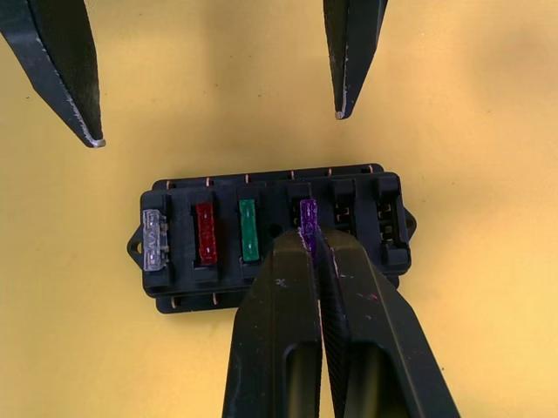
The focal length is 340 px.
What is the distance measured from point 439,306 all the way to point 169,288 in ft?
0.335

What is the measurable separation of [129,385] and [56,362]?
27 millimetres

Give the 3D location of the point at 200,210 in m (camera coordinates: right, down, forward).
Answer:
(-0.025, 0.000, 0.110)

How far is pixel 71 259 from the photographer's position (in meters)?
0.129

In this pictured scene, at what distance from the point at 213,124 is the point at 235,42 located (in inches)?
1.57

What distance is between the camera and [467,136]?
148mm

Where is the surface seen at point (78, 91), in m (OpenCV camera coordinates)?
(-0.053, -0.031, 0.090)

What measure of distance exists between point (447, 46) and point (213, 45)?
0.106 metres

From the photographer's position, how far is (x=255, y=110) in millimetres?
145

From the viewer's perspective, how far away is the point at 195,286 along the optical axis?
0.366 feet

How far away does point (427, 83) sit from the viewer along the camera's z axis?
15.1cm

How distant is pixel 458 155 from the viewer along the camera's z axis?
0.146 metres

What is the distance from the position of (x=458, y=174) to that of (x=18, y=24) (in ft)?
0.500

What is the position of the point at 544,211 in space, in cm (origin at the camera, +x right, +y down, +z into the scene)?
(11.2, 0.1, 14.4)

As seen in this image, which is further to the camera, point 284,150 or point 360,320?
point 284,150

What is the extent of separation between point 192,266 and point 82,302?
0.165 feet

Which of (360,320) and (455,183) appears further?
(455,183)

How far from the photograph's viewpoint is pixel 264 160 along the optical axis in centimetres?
14.2

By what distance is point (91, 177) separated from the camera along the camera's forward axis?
134 mm

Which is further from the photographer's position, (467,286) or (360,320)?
(467,286)

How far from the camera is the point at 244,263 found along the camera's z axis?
11.1cm
